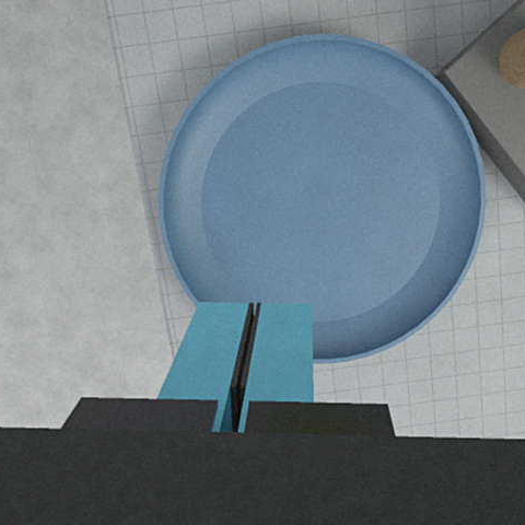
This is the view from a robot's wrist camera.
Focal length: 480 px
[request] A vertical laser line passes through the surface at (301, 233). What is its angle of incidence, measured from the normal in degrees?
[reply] 0
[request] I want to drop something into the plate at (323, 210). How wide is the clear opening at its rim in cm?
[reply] 14
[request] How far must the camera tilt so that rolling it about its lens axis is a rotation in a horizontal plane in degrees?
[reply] 12
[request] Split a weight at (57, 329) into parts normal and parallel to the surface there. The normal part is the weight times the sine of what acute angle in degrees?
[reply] 90
